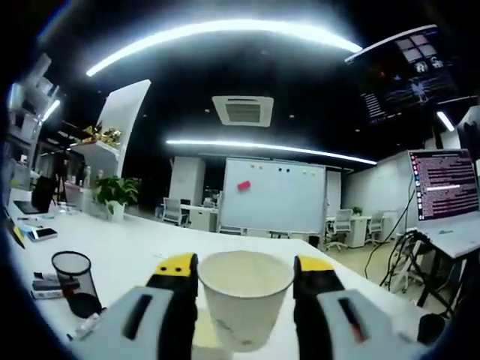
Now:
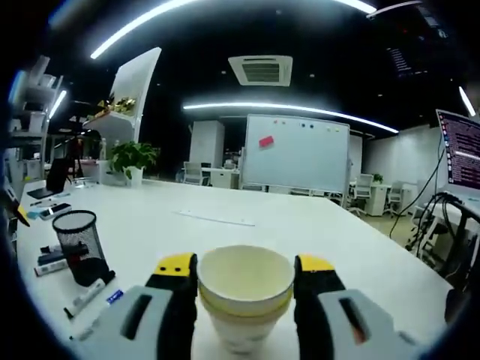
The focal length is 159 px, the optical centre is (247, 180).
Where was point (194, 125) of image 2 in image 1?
[175, 160]
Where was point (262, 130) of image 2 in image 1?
[240, 175]
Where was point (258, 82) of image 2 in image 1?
[239, 122]
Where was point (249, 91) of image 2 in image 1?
[230, 130]
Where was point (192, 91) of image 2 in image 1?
[176, 126]
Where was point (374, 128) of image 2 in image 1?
[352, 162]
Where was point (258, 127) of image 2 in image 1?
[236, 171]
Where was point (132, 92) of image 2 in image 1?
[119, 122]
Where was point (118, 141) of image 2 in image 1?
[102, 171]
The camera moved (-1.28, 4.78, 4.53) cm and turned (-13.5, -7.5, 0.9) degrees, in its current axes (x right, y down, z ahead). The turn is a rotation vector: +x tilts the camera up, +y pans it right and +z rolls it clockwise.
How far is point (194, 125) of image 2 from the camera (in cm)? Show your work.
Same point in image 1: (175, 160)
Lens distortion: too large to triangulate
Depth by eye ≈ 576.0 cm
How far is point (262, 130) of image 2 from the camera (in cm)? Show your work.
Same point in image 1: (240, 175)
Lens distortion: small
Corrected for the turn = (240, 175) rotated by (13.5, 7.5, -0.9) degrees = (261, 136)
Shift in y = 136 − 130 = 6 px, too small to triangulate
Depth by eye ≈ 125.2 cm
